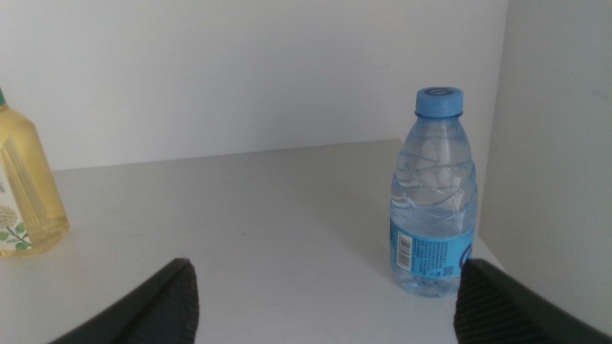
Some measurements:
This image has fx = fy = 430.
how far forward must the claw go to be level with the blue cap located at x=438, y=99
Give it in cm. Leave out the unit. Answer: 19.7
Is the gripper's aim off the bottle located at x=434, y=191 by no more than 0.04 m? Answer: nope
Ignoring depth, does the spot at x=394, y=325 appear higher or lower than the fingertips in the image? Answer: lower
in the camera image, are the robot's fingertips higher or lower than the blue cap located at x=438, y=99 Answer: lower
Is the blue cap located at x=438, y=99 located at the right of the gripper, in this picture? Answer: yep
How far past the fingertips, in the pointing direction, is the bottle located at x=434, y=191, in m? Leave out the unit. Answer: 0.190
